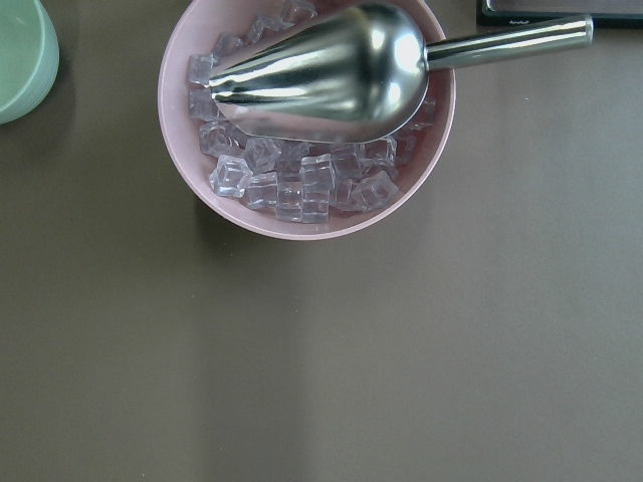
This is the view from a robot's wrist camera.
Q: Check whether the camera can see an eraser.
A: no
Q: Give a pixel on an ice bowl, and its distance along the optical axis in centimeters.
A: column 312, row 229, 32 centimeters
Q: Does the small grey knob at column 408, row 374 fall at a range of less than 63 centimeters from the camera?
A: small grey knob not found
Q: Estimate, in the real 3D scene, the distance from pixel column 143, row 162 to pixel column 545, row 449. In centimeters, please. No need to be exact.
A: 42
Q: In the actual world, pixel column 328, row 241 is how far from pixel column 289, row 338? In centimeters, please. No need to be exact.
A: 9
